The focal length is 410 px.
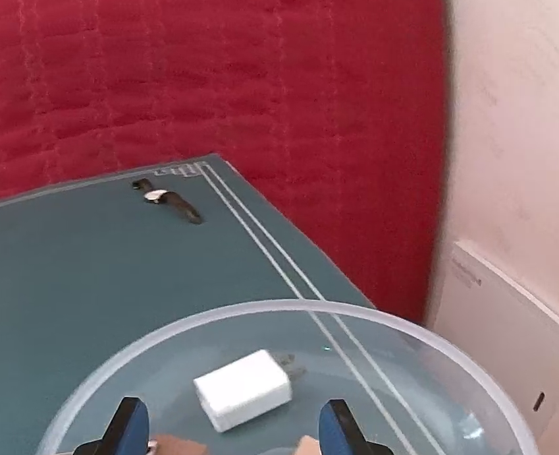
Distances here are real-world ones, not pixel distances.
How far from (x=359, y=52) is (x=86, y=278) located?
2.082ft

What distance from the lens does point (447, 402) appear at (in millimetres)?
201

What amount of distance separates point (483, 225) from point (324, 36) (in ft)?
1.635

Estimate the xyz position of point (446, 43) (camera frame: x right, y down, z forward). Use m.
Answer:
(0.375, -0.421, 0.794)

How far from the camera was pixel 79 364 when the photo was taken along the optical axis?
23.7cm

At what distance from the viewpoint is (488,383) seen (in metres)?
0.183

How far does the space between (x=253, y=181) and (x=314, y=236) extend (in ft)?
0.571

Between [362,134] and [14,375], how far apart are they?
71.8 centimetres

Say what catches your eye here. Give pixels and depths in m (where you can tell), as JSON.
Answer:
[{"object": "white charger", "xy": [243, 388], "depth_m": 0.193}, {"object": "clear bowl", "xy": [527, 448]}]

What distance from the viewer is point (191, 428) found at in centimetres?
19.2

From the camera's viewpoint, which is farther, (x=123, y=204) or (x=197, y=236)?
(x=123, y=204)

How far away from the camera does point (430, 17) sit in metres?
0.745

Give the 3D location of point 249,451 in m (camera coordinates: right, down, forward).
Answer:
(-0.013, 0.112, 0.182)

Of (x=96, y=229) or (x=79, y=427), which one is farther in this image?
(x=96, y=229)

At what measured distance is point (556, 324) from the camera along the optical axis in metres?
0.607

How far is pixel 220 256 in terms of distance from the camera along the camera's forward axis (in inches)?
14.62

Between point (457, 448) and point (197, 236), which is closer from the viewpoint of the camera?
point (457, 448)

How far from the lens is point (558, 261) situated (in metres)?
0.616
